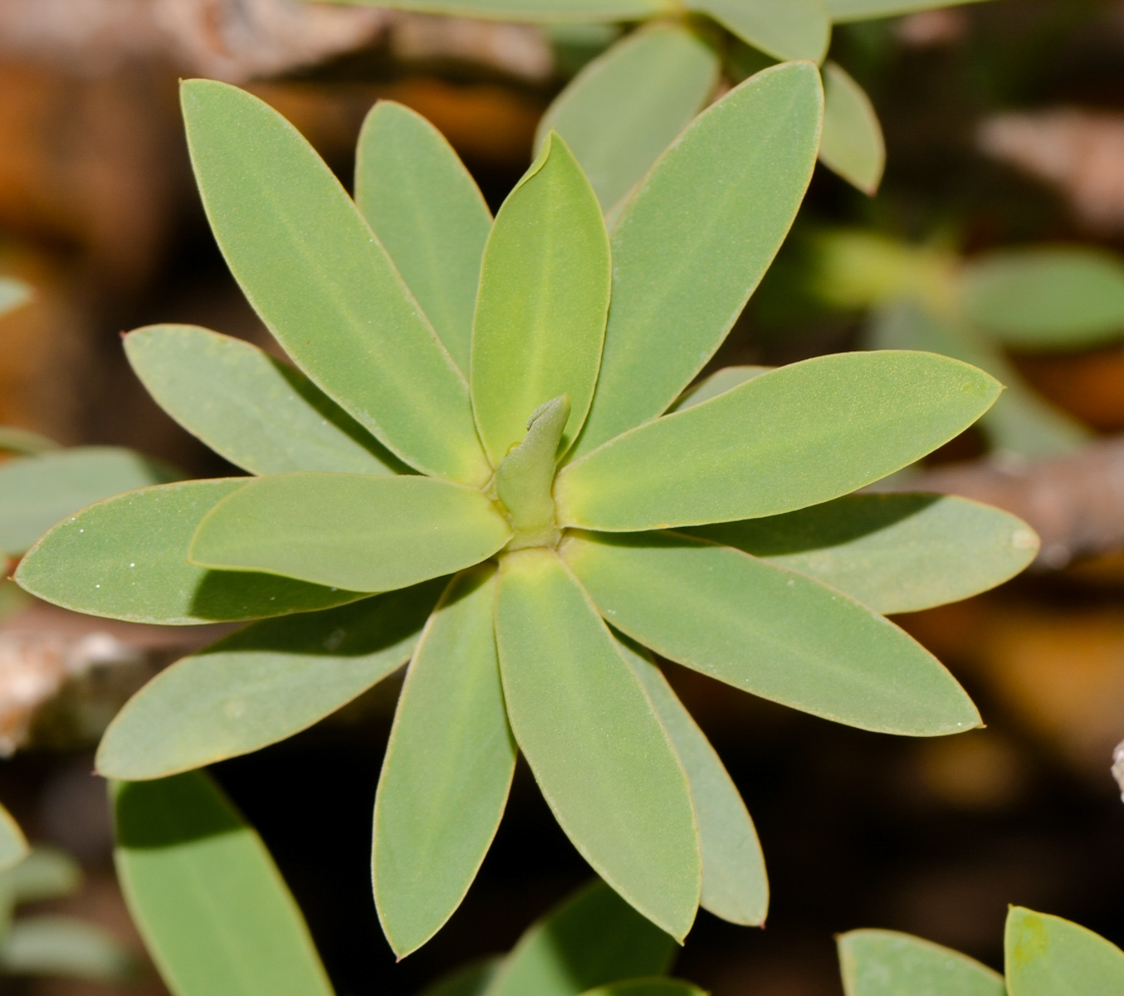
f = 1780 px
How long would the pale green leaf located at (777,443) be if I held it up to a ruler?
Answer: 0.034 m.
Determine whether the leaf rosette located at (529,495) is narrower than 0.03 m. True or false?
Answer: False.
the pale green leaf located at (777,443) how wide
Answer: 0.010 m.
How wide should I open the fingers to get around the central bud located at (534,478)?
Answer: 0.004 m.
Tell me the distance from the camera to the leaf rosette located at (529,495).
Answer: 0.137 m.
